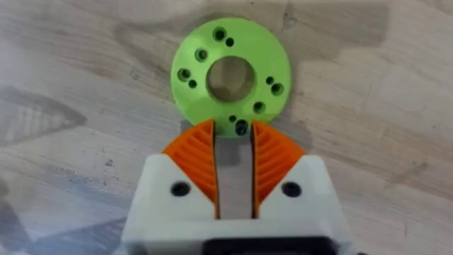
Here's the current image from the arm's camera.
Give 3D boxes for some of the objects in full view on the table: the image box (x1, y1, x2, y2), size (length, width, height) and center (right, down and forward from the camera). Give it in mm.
green disc with holes: [171, 18, 291, 137], [79, 75, 44], [4, -38, 185] mm

